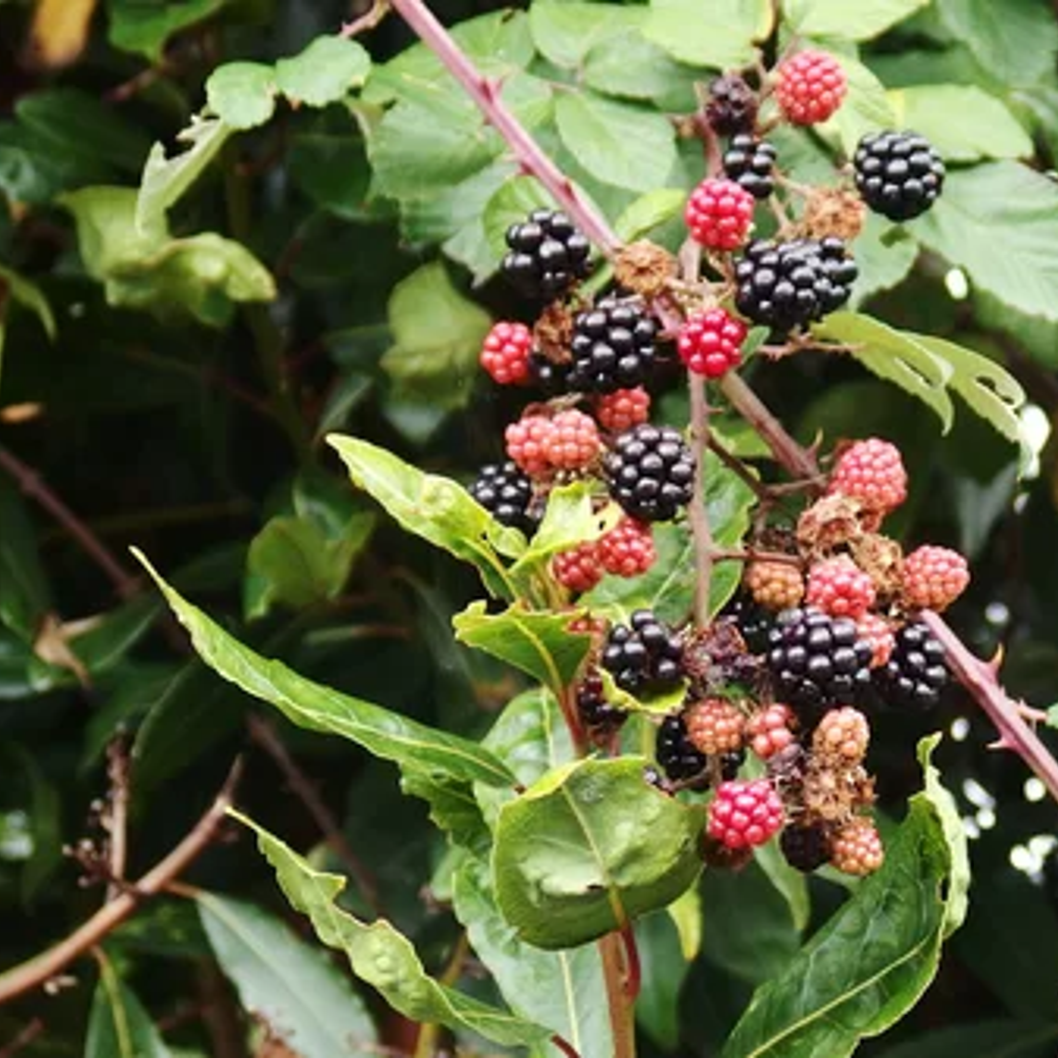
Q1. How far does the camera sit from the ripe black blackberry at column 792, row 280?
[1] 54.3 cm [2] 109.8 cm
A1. 1

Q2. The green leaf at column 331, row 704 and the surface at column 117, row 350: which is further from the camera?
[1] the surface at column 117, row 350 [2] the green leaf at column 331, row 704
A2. 1

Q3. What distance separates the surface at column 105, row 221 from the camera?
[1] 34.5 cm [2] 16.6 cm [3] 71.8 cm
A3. 3

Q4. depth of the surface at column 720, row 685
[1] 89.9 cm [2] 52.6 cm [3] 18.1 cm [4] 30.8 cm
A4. 2

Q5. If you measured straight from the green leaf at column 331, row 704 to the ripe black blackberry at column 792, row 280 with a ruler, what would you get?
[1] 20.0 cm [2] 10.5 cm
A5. 2

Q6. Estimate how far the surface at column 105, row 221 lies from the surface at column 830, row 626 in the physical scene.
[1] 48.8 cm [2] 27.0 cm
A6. 2

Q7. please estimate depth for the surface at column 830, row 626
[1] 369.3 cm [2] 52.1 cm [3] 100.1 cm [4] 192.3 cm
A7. 2

